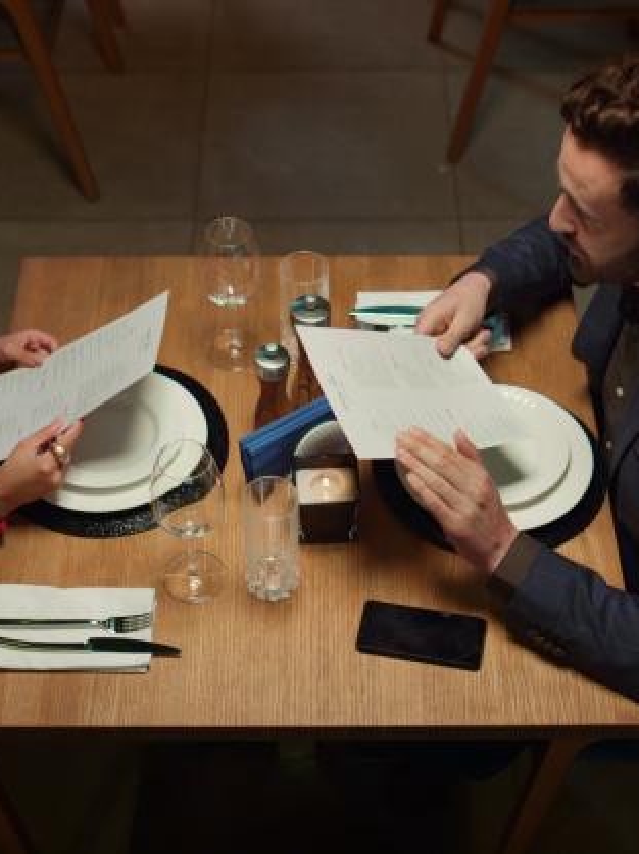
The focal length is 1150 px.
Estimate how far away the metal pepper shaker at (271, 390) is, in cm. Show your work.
Edges: (270, 342), (271, 421)
True span ≈ 10.9 cm
Span in pixels = √((271 − 270)² + (421 − 342)²) = 79 px
Depth = focal length × true span ÷ span in pixels = 1150 × 10.9 ÷ 79 = 158.7 cm
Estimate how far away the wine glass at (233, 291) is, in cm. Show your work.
Edges: (230, 215), (230, 367)
True span ≈ 22.9 cm
Span in pixels = 367 − 215 = 152 px
Depth = focal length × true span ÷ span in pixels = 1150 × 22.9 ÷ 152 = 173.3 cm
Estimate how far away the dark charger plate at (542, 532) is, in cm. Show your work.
Edges: (387, 507), (601, 453)
True span ≈ 28.6 cm
Span in pixels = √((601 − 387)² + (507 − 453)²) = 221 px
Depth = focal length × true span ÷ span in pixels = 1150 × 28.6 ÷ 221 = 148.8 cm
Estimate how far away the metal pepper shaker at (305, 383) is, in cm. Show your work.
Edges: (309, 293), (314, 398)
True span ≈ 14.6 cm
Span in pixels = √((314 − 309)² + (398 − 293)²) = 105 px
Depth = focal length × true span ÷ span in pixels = 1150 × 14.6 ÷ 105 = 159.9 cm
